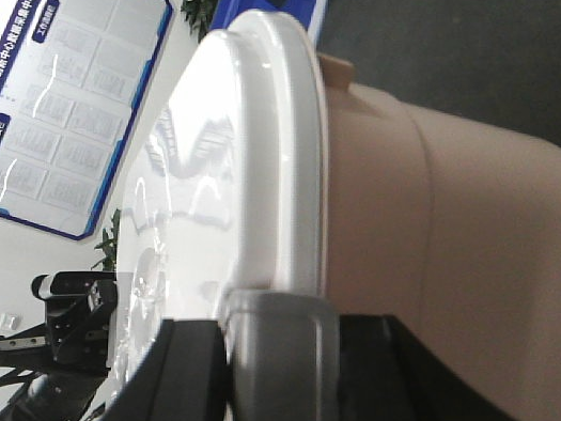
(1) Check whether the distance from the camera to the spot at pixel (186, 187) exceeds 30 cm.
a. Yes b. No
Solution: b
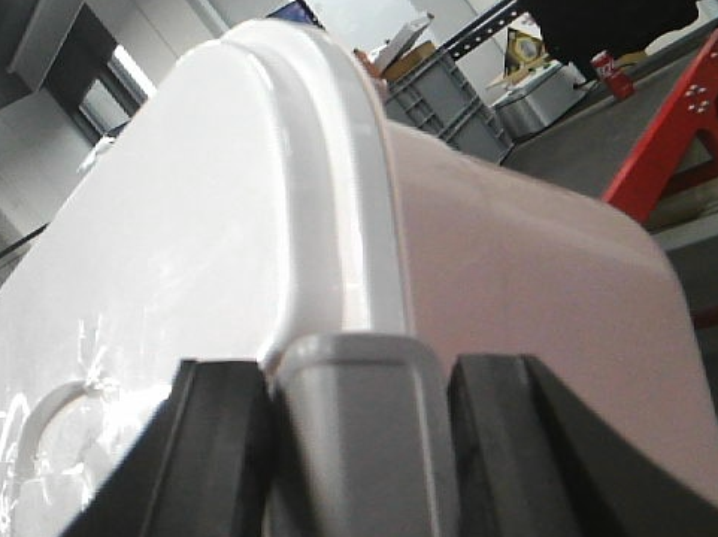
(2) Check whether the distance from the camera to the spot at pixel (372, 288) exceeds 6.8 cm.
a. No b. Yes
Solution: b
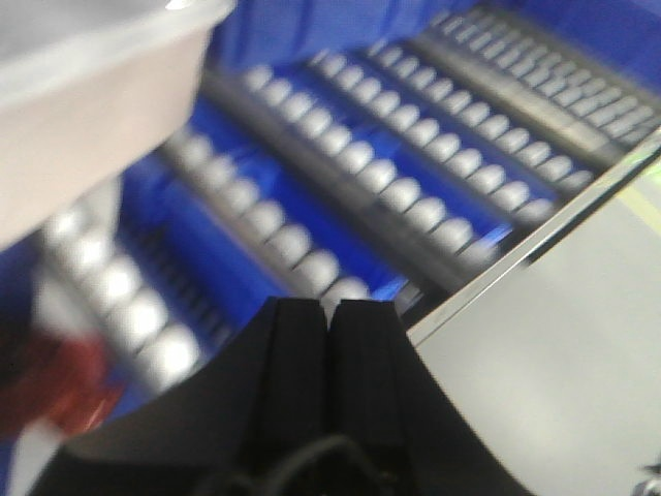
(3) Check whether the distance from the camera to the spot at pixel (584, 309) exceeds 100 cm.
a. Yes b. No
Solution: a
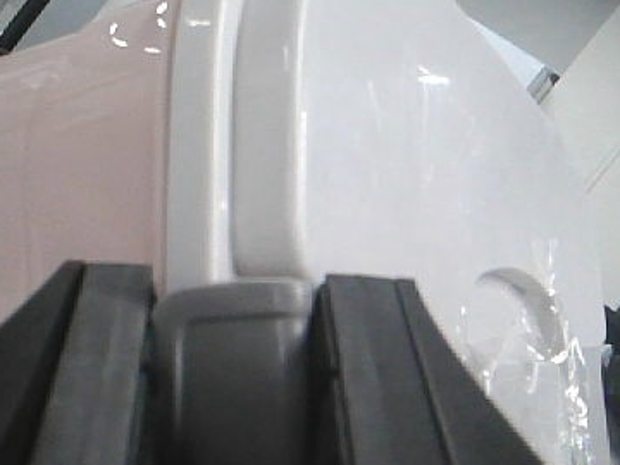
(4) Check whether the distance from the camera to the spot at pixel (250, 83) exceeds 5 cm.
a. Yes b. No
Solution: a
